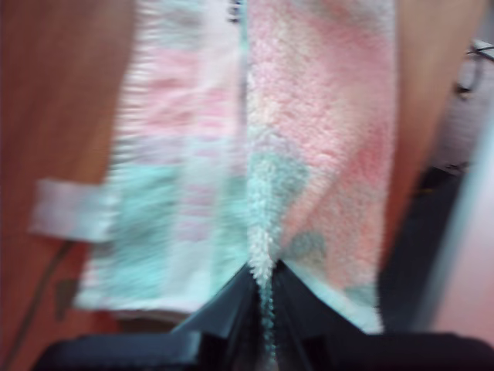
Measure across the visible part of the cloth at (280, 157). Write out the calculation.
Real size ~ 15.7 cm
Edge pixels: (114, 145), (390, 166)
Size in the image = sqrt((390 - 114)**2 + (166 - 145)**2) = 277 px
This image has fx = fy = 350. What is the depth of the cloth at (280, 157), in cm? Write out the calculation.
Depth = focal length * real size / size in the image = 350 * 15.7 / 277 = 19.8 cm
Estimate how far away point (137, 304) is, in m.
0.181
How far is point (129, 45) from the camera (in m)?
0.212
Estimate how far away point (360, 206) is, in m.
0.185
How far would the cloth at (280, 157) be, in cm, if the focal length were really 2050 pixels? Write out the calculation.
Depth = focal length * real size / size in the image = 2050 * 15.7 / 277 = 116.2 cm
